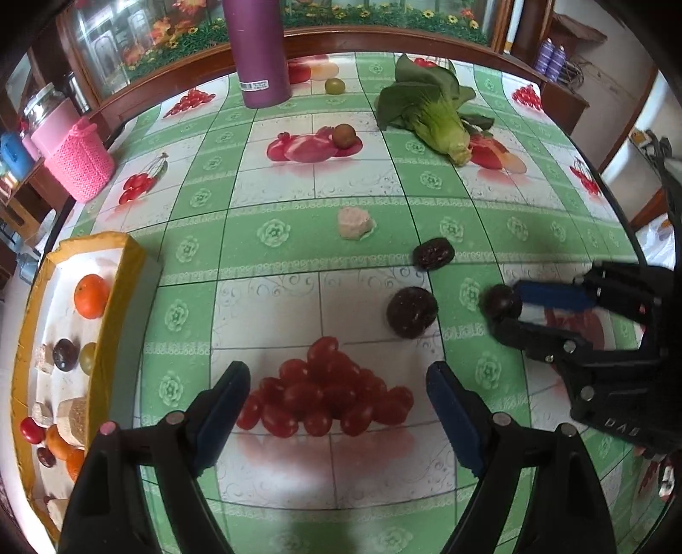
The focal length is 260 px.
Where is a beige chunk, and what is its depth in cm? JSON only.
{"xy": [356, 223], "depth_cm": 15.5}
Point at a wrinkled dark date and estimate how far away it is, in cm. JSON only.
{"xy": [433, 254], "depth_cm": 14.4}
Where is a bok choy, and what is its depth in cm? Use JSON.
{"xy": [435, 119], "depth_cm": 18.1}
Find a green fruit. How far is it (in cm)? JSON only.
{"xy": [335, 85], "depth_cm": 24.7}
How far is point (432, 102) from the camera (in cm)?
17.5
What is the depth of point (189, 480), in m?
0.045
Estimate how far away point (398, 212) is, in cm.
17.7
